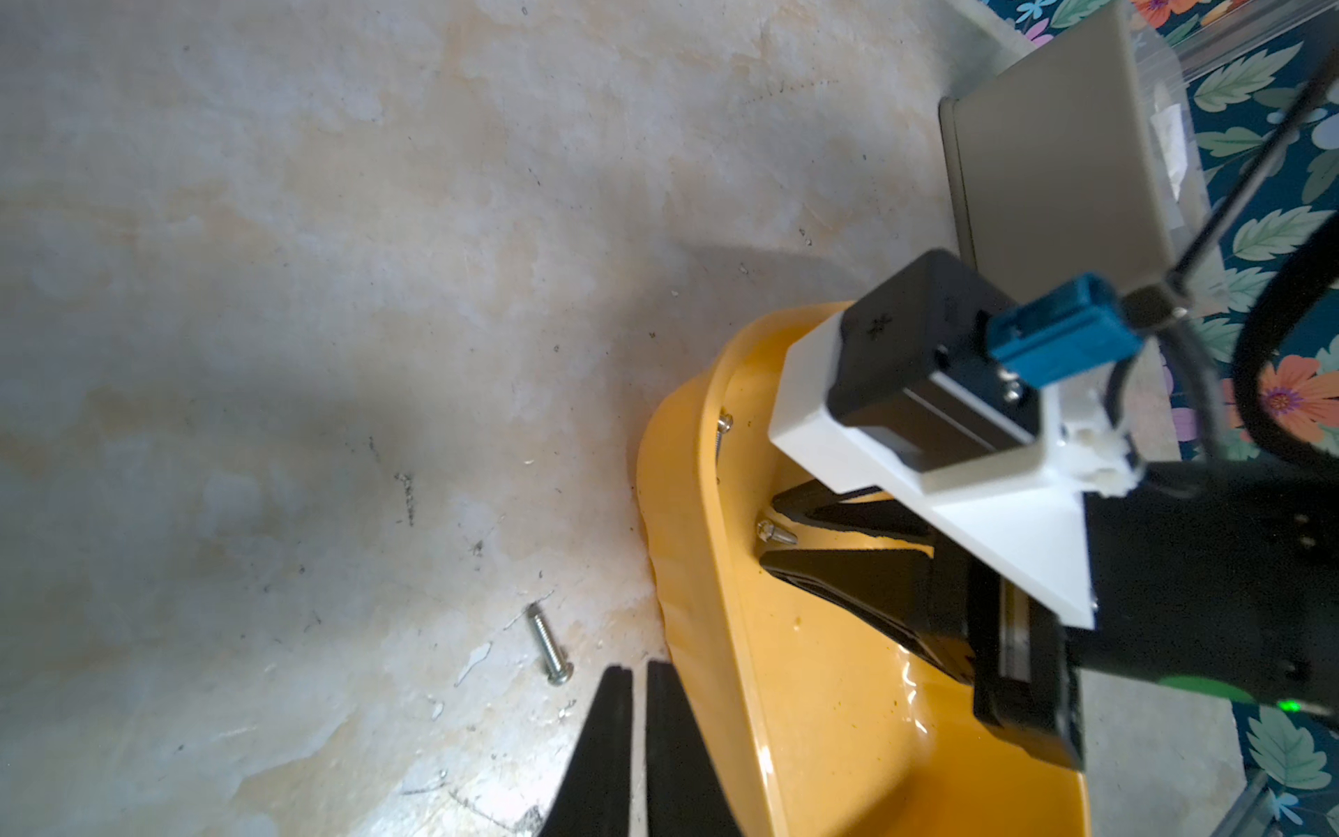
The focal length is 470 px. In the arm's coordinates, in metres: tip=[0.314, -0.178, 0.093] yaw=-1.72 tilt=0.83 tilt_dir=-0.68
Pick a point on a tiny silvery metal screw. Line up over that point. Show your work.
Tiny silvery metal screw: at (555, 660)
Where the gripper would land: (546, 619)
Error right in the image ≈ 0.004 m
Error up in the image ≈ -0.013 m
Image right, in the arm's axes = (cos(yaw), sin(yaw)) = (cos(-1.72), sin(-1.72)) = (-0.149, -0.989)
Image up, in the arm's axes = (-sin(yaw), cos(yaw)) = (0.989, -0.149)
Move = error right · image right + error up · image up = 0.004 · (-0.149, -0.989) + (-0.013) · (0.989, -0.149) = (-0.013, -0.002) m
New position = tip + move = (0.314, -0.178) + (-0.013, -0.002) = (0.301, -0.180) m
Length of the move = √((-0.013)² + (-0.002)²) = 0.013 m
Lined up before the move (within 0.02 m)? 0.013 < 0.02, so yes
